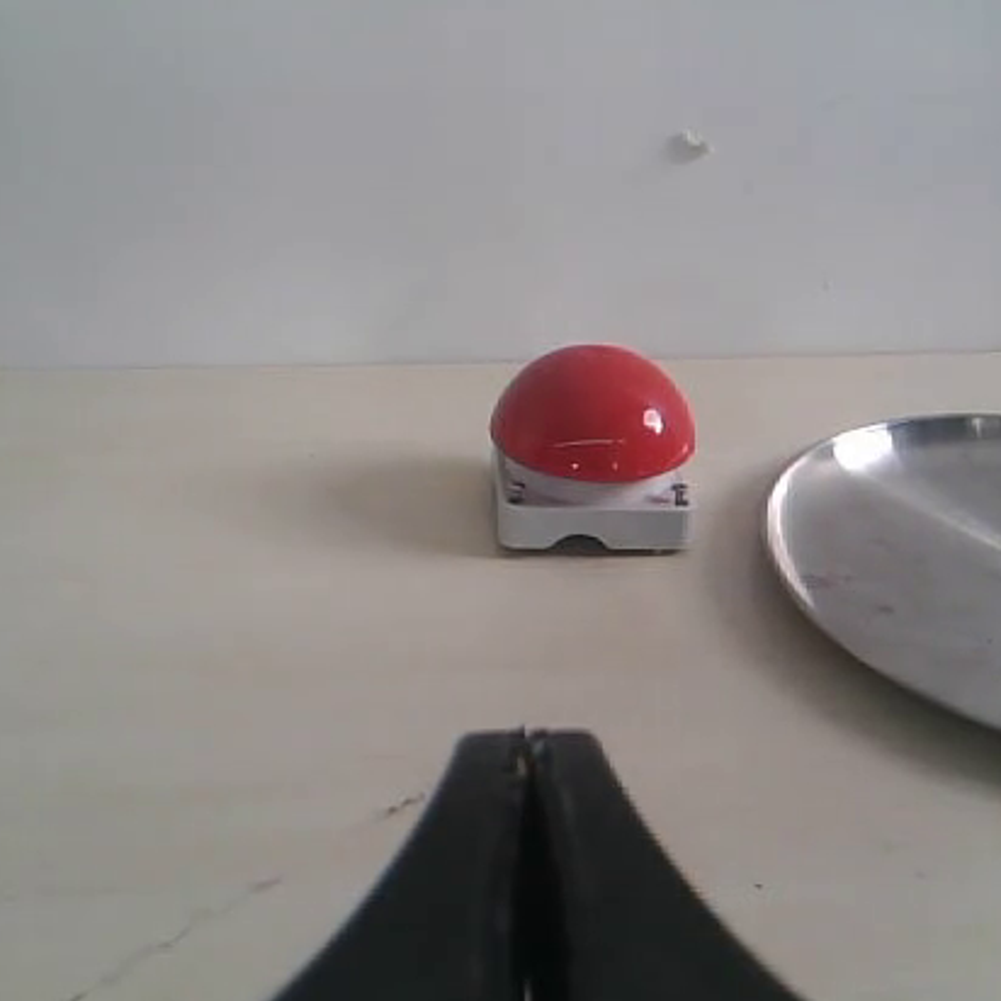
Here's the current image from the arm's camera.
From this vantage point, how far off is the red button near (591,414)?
Roughly 20.4 in from the viewpoint.
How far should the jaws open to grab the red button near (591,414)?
3.5 in
